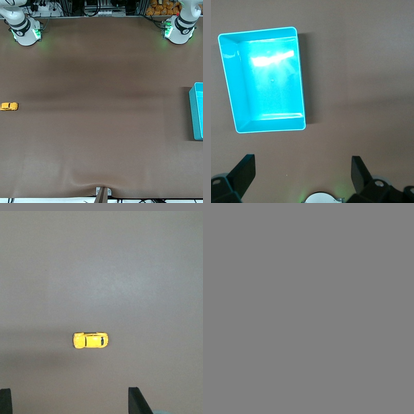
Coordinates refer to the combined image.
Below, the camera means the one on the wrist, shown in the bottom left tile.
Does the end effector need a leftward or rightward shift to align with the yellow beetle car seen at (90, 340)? right
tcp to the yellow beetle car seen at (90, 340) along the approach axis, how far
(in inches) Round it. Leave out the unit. 17
